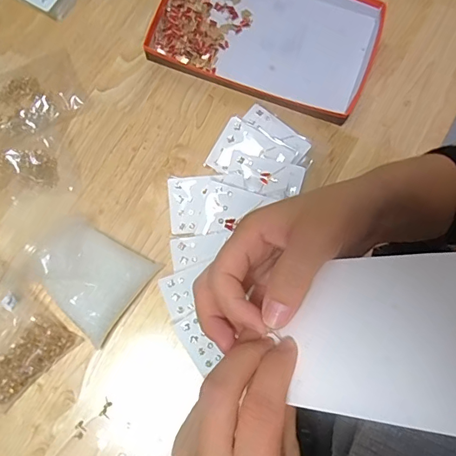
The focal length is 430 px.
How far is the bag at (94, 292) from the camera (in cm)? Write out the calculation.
Endpoints: (38, 243), (126, 310)
True size ≈ 14.9 cm
Size in pixels = √((126 − 38)² + (310 − 243)²) = 111 px
Depth = focal length × true size ÷ size in pixels = 430 × 14.9 ÷ 111 = 57.7 cm
